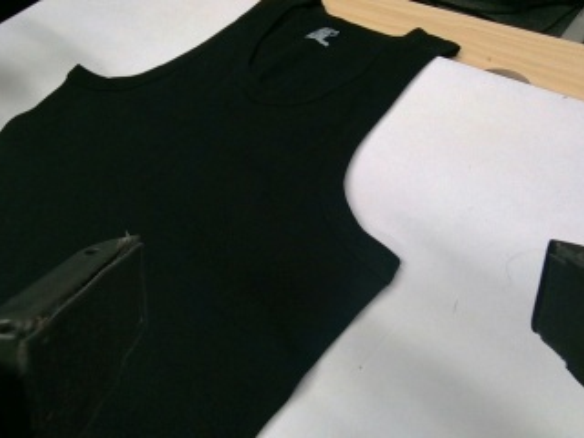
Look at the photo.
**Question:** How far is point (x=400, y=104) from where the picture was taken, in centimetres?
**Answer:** 30.2 cm

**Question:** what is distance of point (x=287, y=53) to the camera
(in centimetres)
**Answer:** 35.6 cm

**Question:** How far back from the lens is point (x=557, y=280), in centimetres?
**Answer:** 8.4 cm

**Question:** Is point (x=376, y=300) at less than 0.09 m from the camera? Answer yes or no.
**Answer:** no

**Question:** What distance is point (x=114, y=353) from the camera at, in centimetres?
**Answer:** 7.6 cm

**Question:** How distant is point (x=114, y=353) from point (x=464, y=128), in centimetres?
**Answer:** 27.1 cm

